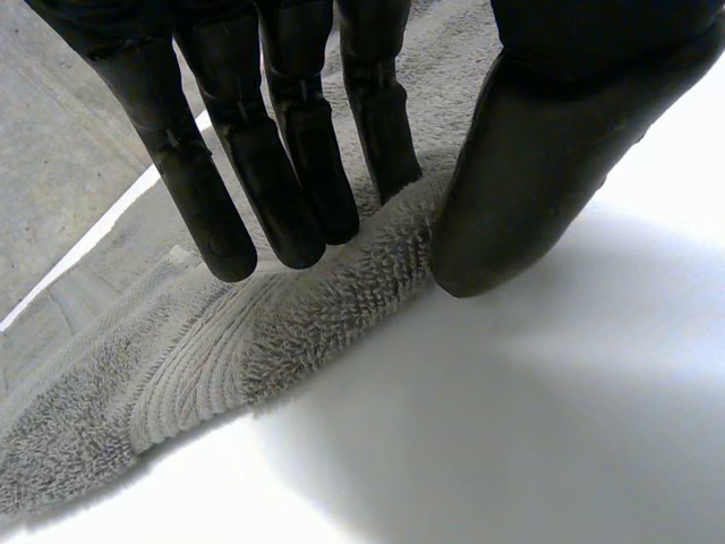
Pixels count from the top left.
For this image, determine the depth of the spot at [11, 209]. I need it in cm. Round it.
53

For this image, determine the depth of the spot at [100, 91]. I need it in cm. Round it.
59

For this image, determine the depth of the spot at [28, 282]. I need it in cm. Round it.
54

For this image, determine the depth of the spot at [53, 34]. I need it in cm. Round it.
55

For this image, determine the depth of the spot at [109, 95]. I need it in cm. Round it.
59

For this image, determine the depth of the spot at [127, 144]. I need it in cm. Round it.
61

